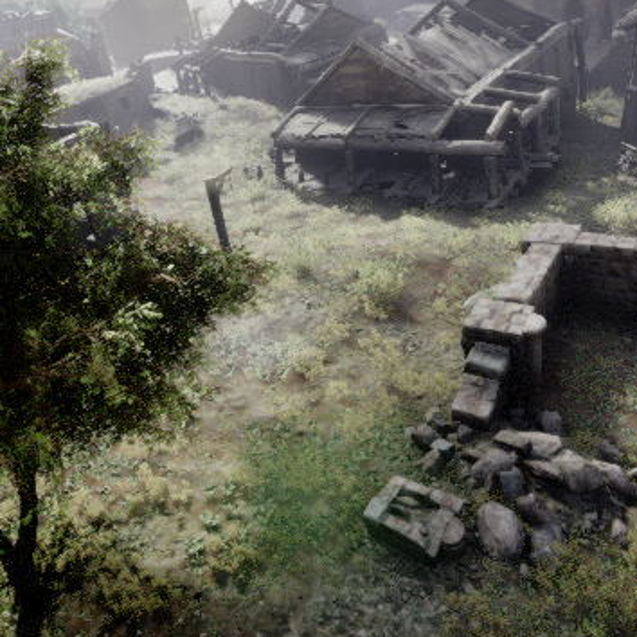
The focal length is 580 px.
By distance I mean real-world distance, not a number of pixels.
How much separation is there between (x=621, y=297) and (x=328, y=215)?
1184 cm

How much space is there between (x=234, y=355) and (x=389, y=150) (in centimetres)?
1402

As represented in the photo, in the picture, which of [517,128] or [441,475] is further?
[517,128]

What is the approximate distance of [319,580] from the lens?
1097 cm

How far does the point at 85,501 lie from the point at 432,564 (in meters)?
7.14

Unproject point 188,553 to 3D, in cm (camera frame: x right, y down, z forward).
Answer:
(-255, 439, 1139)

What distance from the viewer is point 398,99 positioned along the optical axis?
26922 millimetres

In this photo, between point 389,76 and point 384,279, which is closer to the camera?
point 384,279

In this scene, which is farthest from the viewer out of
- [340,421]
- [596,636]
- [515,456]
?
[340,421]

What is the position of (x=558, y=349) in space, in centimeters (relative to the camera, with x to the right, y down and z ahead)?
(629, 69, 1692)

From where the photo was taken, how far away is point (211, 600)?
1062 cm

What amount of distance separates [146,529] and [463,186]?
18872 millimetres

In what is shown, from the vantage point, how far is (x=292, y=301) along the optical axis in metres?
18.6

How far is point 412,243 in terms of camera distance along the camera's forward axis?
69.7ft

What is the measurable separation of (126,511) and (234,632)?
3584mm

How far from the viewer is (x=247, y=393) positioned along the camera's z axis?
51.0 ft

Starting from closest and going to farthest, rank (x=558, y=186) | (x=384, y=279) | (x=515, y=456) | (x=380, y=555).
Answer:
(x=380, y=555) → (x=515, y=456) → (x=384, y=279) → (x=558, y=186)

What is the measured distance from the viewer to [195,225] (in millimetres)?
26095

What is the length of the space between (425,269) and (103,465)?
12.2 m

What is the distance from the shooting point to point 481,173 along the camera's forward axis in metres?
27.0

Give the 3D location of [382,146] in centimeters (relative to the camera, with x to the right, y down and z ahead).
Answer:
(281, -789, 2606)

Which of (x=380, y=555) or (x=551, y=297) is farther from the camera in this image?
(x=551, y=297)

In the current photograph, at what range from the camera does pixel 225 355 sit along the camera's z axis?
54.1 ft
